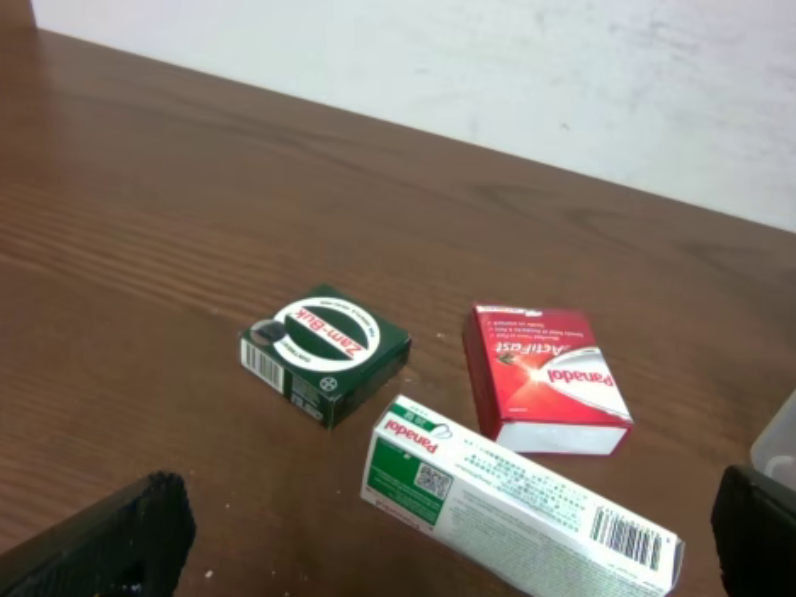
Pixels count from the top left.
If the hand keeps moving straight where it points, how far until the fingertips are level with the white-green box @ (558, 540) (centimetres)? Approximately 7.1 centimetres.
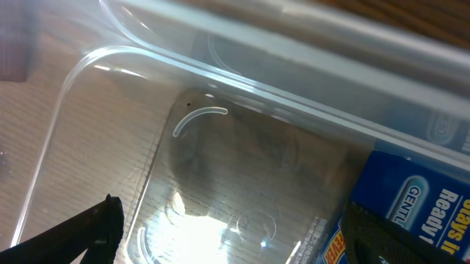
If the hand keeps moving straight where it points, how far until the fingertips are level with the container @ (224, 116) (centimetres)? Approximately 4.2 centimetres.
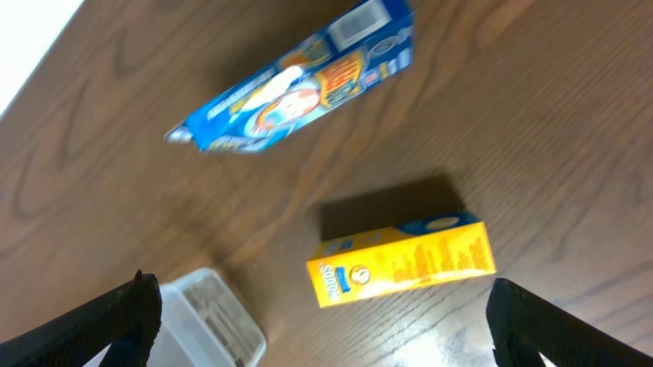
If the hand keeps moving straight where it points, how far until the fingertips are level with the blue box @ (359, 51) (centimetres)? Approximately 16.2 centimetres.
